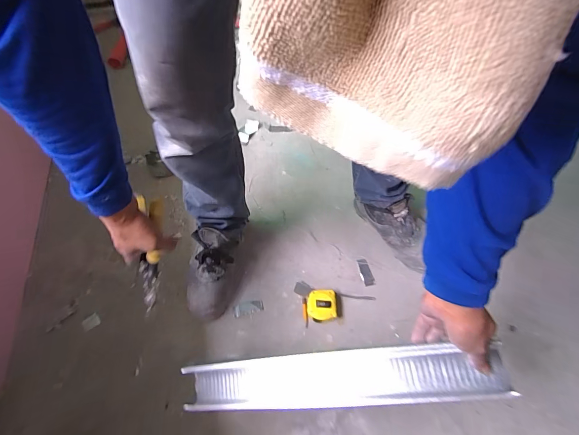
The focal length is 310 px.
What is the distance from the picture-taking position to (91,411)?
2.020ft

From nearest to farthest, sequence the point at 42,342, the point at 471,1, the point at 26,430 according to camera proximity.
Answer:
the point at 471,1, the point at 26,430, the point at 42,342

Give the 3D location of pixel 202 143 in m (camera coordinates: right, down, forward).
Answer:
(-0.140, -0.119, 0.507)

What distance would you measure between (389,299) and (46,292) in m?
0.804

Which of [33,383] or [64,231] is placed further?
[64,231]

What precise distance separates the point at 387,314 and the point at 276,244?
32.3 centimetres

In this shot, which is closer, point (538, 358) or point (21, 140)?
point (538, 358)

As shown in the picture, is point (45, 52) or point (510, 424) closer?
point (45, 52)

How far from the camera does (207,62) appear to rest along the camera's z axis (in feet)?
1.389

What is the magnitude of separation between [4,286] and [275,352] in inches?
27.81

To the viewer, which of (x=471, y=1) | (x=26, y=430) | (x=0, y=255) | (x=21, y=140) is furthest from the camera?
(x=21, y=140)

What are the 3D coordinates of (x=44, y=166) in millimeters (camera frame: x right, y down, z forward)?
(-735, -153, 941)

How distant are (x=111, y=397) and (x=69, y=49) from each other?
64.4 cm

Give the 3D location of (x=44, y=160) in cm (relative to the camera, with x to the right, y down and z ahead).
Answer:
(-73.8, -17.1, 94.4)

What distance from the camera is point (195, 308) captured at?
2.235 feet

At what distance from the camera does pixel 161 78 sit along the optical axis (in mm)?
418

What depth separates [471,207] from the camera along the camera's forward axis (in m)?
0.269

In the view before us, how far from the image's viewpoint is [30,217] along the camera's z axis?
2.932 feet

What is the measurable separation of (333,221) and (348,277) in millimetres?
168

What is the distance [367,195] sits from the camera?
75.6 cm

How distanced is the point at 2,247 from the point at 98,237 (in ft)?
0.818

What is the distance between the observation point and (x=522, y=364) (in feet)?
2.231

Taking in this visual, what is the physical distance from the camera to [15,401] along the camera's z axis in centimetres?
61.2
